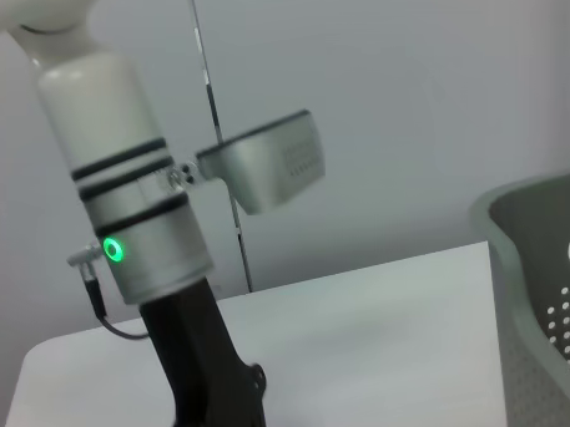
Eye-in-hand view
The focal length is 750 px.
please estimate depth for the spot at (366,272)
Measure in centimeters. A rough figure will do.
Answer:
77 centimetres.
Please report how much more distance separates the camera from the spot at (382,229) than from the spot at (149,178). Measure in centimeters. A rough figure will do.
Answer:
42 centimetres.
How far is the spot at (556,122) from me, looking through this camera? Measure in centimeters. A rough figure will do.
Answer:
81 centimetres.
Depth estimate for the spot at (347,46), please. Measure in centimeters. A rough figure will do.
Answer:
74 centimetres.
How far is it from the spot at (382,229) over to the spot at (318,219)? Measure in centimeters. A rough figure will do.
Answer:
7 centimetres.
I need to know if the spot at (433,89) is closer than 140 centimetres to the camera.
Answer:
Yes.
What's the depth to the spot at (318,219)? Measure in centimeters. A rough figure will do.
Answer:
81 centimetres.
